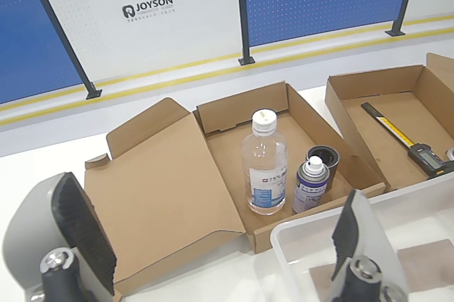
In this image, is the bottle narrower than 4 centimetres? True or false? False.
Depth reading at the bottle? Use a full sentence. Along the camera's viewing axis, the bottle is 36.7 centimetres out.
